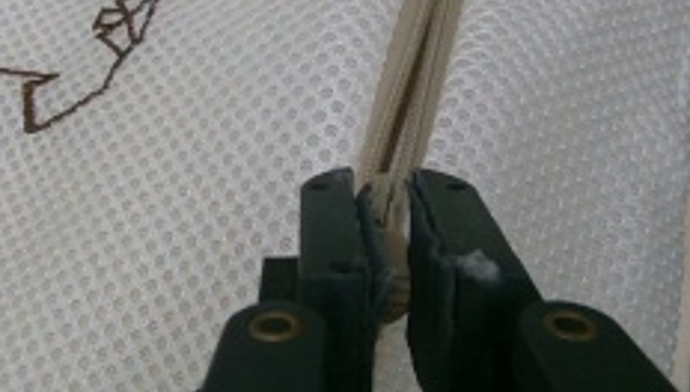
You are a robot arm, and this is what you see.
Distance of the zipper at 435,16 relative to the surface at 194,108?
They're about 6.1cm apart.
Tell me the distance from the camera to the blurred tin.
I can't find the blurred tin in this picture.
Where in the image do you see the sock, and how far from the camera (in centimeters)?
This photo doesn't show any sock.
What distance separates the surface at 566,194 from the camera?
I'd say 14.1cm.
